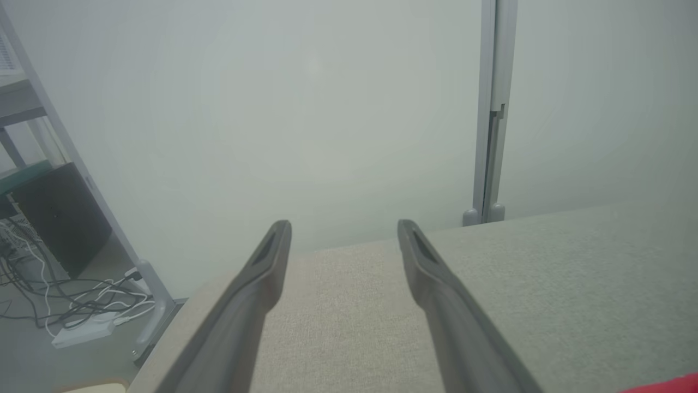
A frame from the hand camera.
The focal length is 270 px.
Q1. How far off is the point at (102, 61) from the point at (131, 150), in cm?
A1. 18.1 cm

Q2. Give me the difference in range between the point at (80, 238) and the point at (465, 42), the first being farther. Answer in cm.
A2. 66.7 cm

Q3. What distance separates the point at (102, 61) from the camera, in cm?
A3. 49.9 cm

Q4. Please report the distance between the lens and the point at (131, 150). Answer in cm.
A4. 57.5 cm

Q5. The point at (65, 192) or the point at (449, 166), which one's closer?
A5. the point at (449, 166)

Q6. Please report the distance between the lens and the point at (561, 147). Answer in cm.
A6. 63.2 cm

